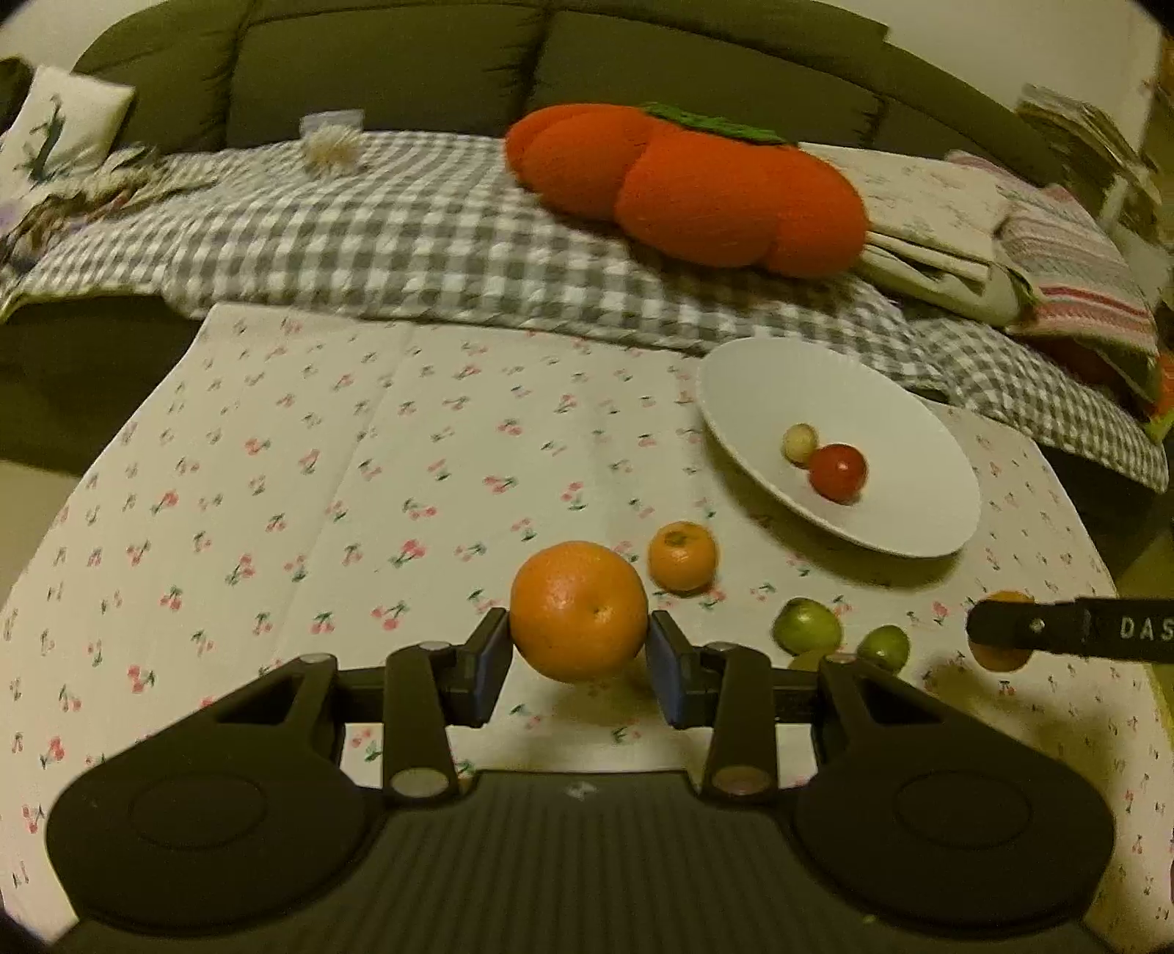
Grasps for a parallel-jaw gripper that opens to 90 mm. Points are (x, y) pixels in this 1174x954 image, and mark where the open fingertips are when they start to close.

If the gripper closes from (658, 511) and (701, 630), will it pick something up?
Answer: Yes

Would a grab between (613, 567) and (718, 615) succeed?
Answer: No

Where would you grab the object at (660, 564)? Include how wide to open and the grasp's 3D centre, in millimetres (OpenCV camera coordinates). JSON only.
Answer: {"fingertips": [[628, 543], [728, 590]], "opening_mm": 56, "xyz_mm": [48, 36, 268]}

